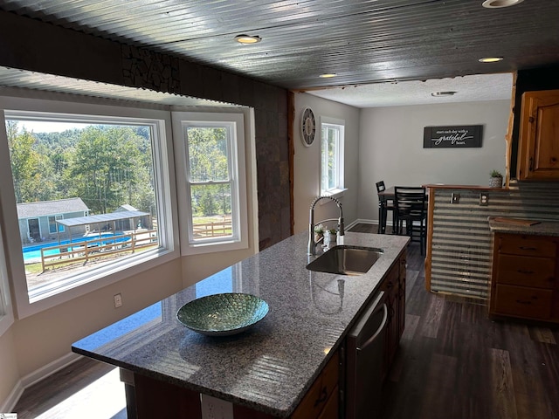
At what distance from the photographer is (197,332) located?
143 cm

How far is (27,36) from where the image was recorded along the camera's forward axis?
184 centimetres

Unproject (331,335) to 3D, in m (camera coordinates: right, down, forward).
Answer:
(0.20, 0.50, 1.49)

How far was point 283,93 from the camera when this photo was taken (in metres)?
4.31

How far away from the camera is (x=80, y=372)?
9.20ft

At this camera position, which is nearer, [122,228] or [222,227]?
[122,228]

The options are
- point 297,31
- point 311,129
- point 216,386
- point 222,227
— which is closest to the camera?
point 216,386

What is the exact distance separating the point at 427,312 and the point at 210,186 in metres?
2.51

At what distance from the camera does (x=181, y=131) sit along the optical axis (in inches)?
150

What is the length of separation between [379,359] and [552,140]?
245 cm

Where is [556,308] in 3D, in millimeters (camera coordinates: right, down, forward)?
(2333, 834, 3197)

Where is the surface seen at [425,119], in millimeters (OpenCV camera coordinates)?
(2685, -1659, 6973)

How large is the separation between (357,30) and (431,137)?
17.7 feet

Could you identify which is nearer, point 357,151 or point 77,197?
point 77,197

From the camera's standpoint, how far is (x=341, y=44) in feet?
7.95

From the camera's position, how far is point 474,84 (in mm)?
4609

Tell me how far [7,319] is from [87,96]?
67.1 inches

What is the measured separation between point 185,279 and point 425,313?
2.45 metres

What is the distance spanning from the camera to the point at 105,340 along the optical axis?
1.50 meters

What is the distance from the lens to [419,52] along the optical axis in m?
2.70

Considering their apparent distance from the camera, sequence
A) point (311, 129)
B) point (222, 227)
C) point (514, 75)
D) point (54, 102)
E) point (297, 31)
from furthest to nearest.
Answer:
point (311, 129), point (222, 227), point (514, 75), point (54, 102), point (297, 31)

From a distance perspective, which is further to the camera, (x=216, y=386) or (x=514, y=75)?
(x=514, y=75)

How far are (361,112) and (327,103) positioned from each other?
5.89 ft
